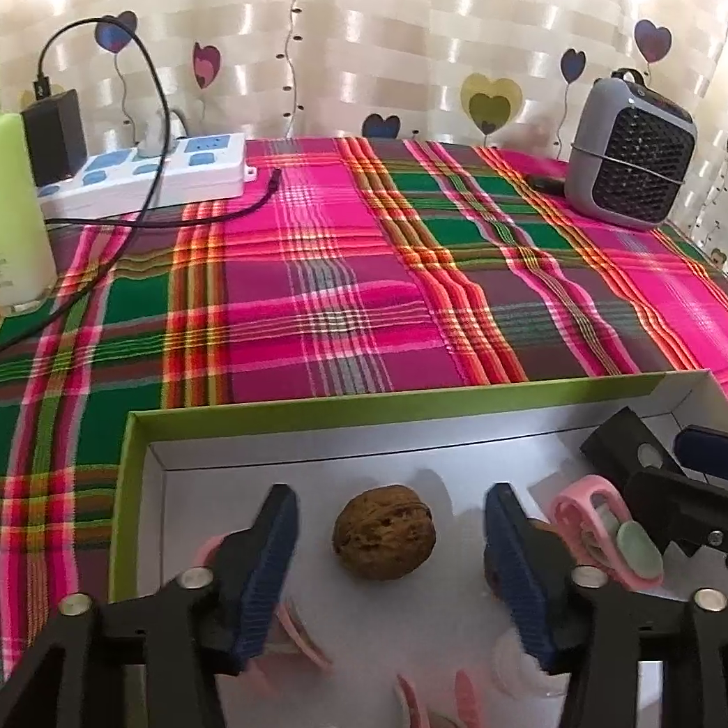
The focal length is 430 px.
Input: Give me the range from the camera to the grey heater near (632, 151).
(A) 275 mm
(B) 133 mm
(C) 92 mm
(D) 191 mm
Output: (A) 275 mm
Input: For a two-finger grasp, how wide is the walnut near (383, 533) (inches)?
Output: 1.2 in
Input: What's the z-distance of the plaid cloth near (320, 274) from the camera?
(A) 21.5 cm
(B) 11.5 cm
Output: (A) 21.5 cm
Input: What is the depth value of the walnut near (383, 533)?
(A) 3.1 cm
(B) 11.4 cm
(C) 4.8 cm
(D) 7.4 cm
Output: (B) 11.4 cm
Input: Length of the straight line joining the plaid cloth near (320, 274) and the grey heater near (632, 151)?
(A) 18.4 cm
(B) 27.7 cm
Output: (B) 27.7 cm
